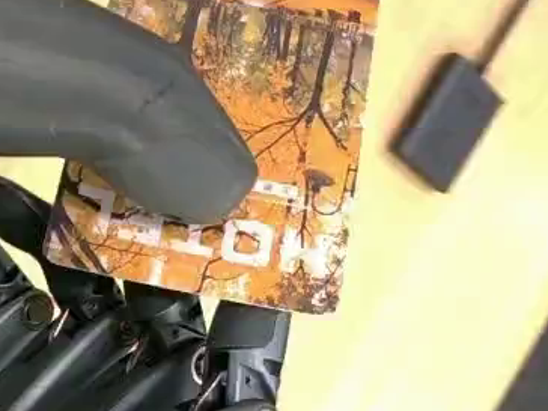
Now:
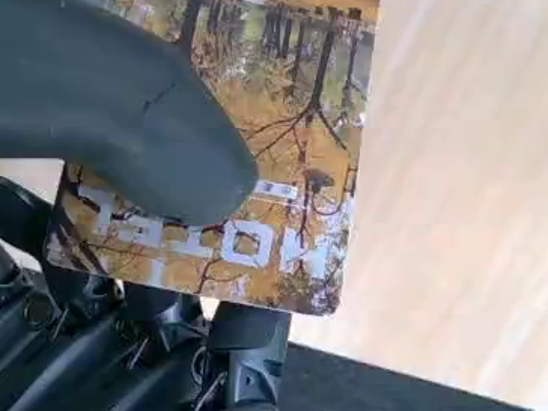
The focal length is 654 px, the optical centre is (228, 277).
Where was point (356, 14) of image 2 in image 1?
moved
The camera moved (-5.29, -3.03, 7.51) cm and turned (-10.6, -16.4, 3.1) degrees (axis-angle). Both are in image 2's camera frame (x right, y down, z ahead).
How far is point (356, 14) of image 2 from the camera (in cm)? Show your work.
Same point in image 1: it moved, so can't triangulate
Estimated depth ≈ 13.2 cm
